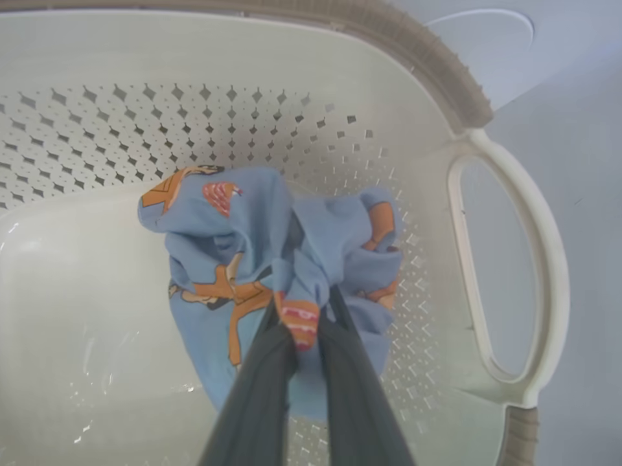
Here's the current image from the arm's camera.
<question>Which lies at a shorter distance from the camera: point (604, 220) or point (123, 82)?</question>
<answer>point (123, 82)</answer>
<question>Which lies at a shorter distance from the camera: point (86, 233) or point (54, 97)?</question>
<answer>point (54, 97)</answer>
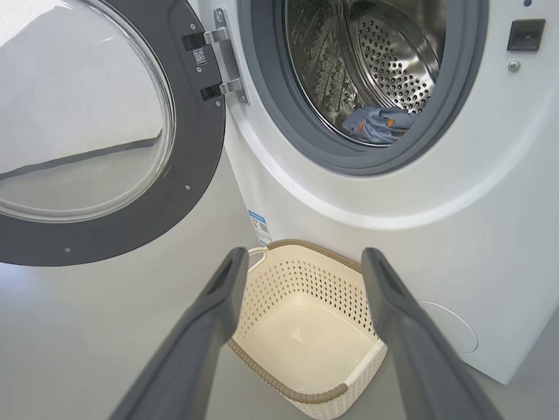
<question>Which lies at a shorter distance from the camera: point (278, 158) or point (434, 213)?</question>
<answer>point (434, 213)</answer>
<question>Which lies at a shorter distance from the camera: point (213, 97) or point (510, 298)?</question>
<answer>point (510, 298)</answer>
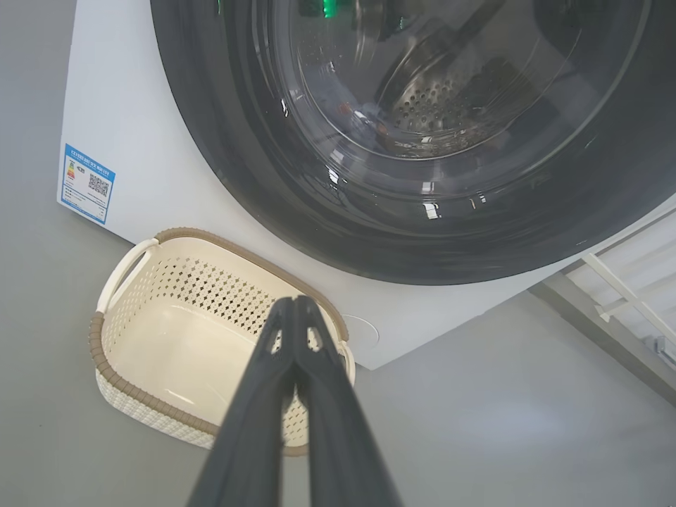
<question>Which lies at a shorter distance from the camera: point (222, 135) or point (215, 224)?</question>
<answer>point (222, 135)</answer>
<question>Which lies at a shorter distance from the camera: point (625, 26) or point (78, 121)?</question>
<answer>point (625, 26)</answer>
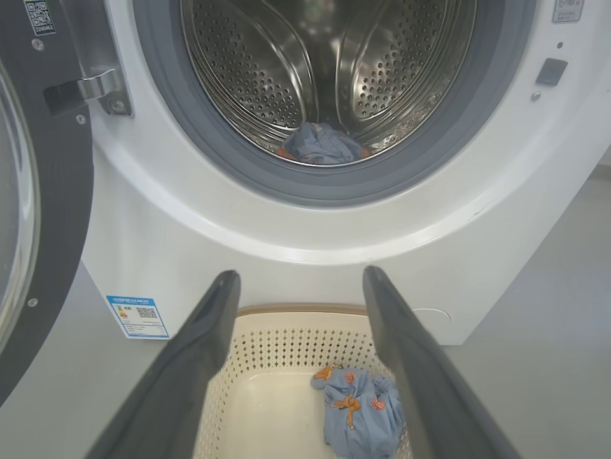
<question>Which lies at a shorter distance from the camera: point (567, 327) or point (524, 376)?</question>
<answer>point (524, 376)</answer>
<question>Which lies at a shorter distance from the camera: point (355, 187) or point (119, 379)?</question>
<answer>point (355, 187)</answer>
